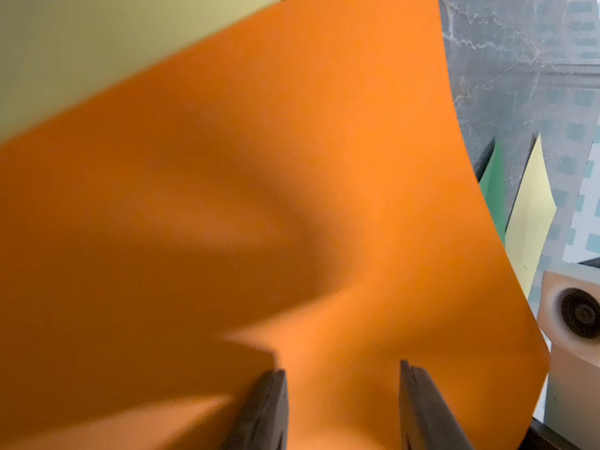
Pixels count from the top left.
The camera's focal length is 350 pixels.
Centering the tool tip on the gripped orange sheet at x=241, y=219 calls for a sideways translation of 2.1 cm left.
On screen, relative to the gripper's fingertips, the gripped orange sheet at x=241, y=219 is higher.
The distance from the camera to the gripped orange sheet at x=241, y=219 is 7.8 cm.
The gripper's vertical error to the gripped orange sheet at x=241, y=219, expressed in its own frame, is 4.8 cm up.
